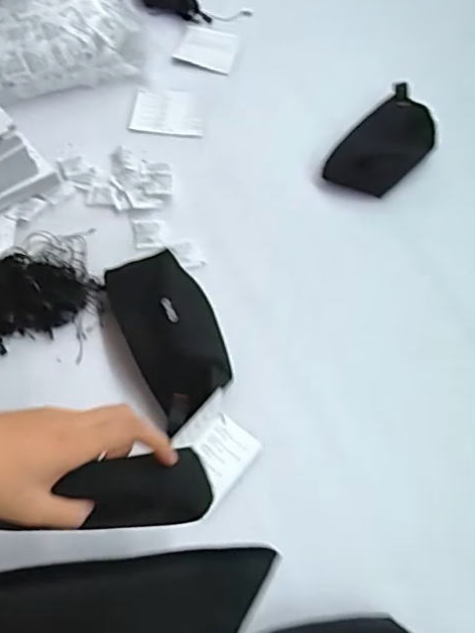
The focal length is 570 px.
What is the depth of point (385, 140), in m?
0.753
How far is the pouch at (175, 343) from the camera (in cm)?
59.0
